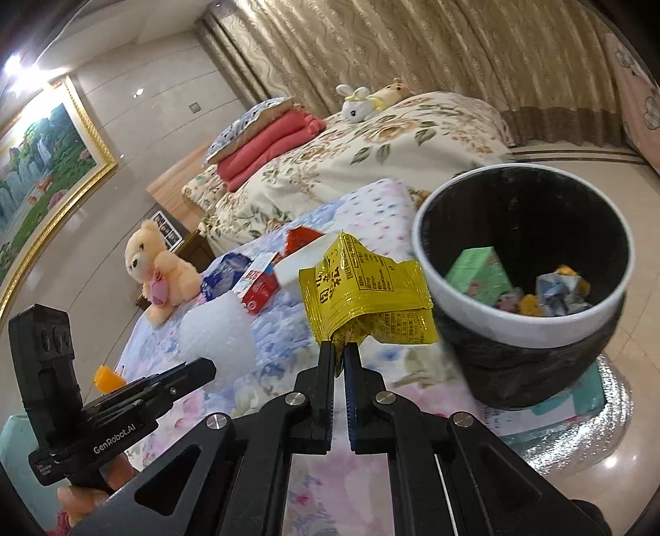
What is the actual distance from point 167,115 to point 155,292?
5.741 ft

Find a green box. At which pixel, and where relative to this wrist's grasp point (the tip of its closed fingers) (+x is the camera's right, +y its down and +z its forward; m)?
(478,276), offset (0.105, -0.041, 0.039)

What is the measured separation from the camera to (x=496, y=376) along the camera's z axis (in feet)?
0.485

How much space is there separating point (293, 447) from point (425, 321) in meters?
0.086

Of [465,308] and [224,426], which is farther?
[465,308]

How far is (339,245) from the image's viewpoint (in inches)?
4.90

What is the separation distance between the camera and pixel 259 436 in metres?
0.061

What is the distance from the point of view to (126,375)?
435mm

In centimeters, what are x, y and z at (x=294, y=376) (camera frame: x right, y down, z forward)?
(-3.6, 8.2, 21.2)

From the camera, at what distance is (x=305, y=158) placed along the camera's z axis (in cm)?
83.7

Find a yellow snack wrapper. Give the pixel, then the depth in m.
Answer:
(363, 292), 0.111 m

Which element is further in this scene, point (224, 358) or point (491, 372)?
point (224, 358)

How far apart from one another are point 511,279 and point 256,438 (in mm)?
322

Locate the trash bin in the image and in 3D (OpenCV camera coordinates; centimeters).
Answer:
(532,322), at (10.7, 2.1, 10.7)

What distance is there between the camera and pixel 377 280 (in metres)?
0.119

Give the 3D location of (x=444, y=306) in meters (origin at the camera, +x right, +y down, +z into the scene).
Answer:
(0.077, 0.016, 0.168)

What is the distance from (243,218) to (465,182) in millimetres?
1053

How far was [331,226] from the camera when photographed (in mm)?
377

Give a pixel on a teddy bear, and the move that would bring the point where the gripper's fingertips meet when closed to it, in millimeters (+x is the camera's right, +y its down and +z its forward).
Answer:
[159,273], offset (-375, -56, 316)

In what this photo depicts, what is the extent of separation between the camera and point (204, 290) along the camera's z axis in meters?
0.368

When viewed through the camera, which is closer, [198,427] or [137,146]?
[198,427]
